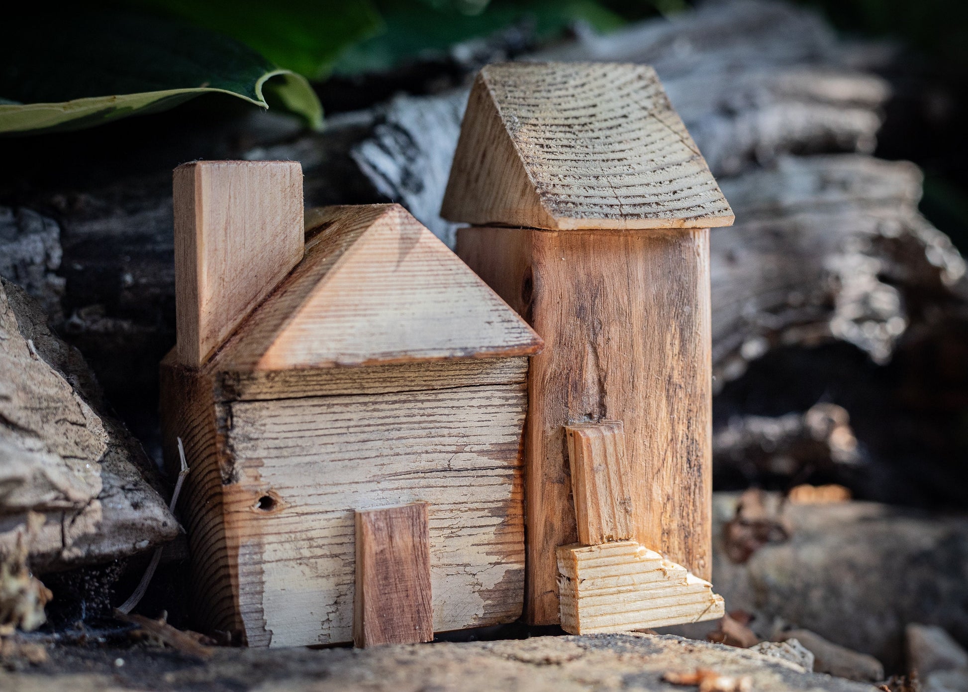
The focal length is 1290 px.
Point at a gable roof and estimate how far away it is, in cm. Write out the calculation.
Pixel: (375, 300)
Endpoints: (247, 318), (500, 297)
Span in pixels = √((500 - 247)² + (318 - 297)²) = 254 px
Real span ≈ 6.4 cm
Distance from the camera = focal length · real span / span in pixels = 1290 · 6.4 / 254 = 32.5 cm
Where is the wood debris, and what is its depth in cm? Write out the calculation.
Pixel: (169, 635)
Endpoints: (115, 610), (213, 653)
Span in pixels = √((213 - 115)² + (653 - 610)²) = 107 px
Real span ≈ 2.6 cm
Distance from the camera = focal length · real span / span in pixels = 1290 · 2.6 / 107 = 31.3 cm
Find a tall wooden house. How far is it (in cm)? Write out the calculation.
Pixel: (604, 330)
Endpoints: (569, 63), (639, 625)
Span in pixels = √((639 - 569)² + (625 - 63)²) = 566 px
Real span ≈ 15.6 cm
Distance from the camera = focal length · real span / span in pixels = 1290 · 15.6 / 566 = 35.6 cm
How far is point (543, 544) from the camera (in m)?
0.353
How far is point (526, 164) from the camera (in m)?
0.350
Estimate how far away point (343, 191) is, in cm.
45.7
